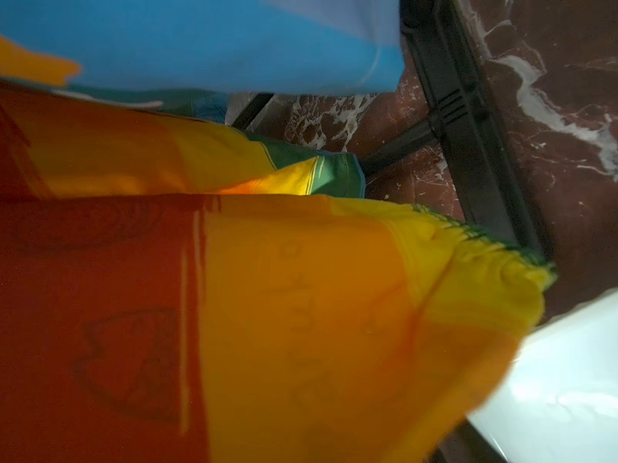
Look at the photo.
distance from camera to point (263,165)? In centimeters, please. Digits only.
17
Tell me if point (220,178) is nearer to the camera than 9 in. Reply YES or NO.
YES
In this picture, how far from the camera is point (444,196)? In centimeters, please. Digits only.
22
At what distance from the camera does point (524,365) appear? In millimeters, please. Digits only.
190
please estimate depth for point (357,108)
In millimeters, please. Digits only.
281
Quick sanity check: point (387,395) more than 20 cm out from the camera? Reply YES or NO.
NO
